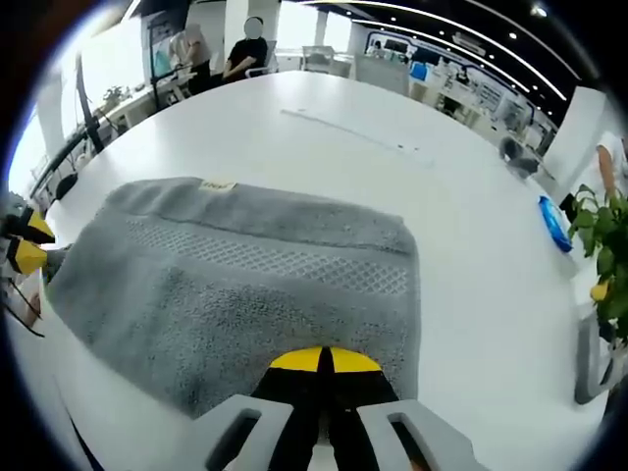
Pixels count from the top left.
Tell me how far into the scene the surface at column 494, row 318 sits, measured from the camera. Measure in cm. 14.4
Tell me the distance between the camera and the surface at column 383, row 189. Measure in cm. 22.0
Less than 20 cm from the camera: is that where the surface at column 191, row 231 is? True or false? true
